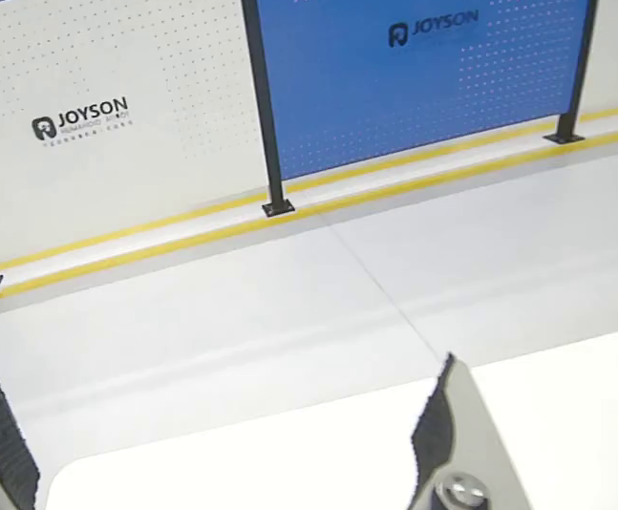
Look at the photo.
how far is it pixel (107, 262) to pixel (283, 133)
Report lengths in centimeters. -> Estimated: 96.5 centimeters.
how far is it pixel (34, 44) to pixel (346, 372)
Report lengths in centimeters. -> Estimated: 162.0 centimeters.
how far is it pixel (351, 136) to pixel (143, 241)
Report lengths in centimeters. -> Estimated: 104.9 centimeters.
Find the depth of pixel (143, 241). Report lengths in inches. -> It's about 81.5 inches away.
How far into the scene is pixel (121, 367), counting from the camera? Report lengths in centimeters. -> 145.3 centimeters from the camera.
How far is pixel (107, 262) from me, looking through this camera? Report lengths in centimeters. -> It's about 198.4 centimeters away.
